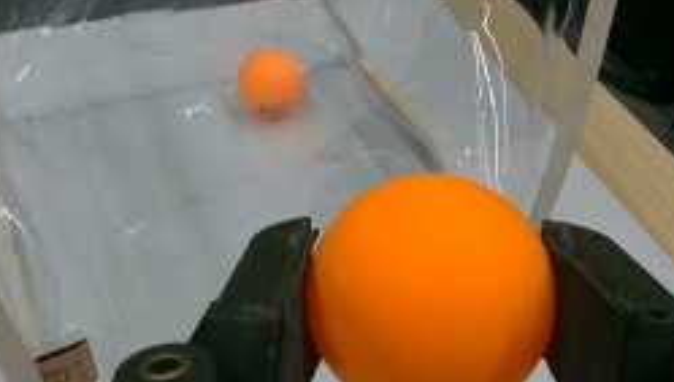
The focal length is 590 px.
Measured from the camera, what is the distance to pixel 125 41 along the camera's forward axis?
16.36 inches

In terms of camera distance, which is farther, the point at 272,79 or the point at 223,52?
the point at 223,52

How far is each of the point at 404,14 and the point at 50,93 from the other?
0.263 metres

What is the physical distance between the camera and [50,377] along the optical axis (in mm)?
212

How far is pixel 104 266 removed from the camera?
29.9 cm

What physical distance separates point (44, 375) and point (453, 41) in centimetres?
36.4

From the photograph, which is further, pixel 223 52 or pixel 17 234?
pixel 223 52

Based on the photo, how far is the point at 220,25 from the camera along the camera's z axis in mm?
439

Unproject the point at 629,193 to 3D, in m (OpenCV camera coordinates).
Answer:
(0.205, 0.002, 0.399)

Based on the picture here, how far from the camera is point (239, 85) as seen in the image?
373mm

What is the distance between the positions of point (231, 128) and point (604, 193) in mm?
240

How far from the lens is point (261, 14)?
1.486ft

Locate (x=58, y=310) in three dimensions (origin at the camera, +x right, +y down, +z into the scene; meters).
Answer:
(-0.131, 0.056, 0.281)

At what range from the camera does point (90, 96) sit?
378mm

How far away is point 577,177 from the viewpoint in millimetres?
375

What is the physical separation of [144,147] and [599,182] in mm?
285

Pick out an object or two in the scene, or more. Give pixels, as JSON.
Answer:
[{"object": "ball", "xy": [429, 296]}]

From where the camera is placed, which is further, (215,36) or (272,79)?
(215,36)
